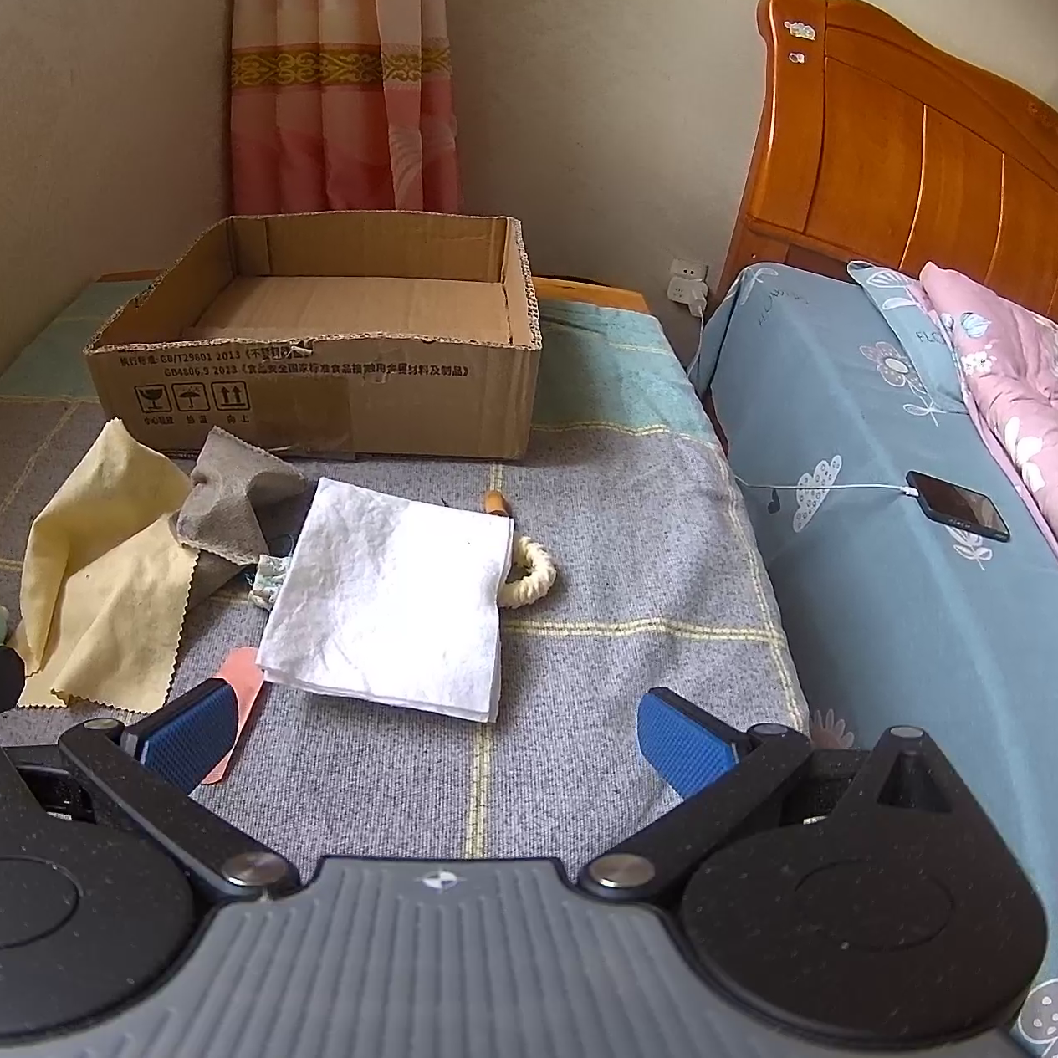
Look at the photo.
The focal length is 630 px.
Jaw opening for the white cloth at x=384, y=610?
9.0 cm
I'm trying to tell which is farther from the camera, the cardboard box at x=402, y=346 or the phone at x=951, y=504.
the phone
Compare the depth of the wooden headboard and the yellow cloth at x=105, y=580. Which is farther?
the wooden headboard
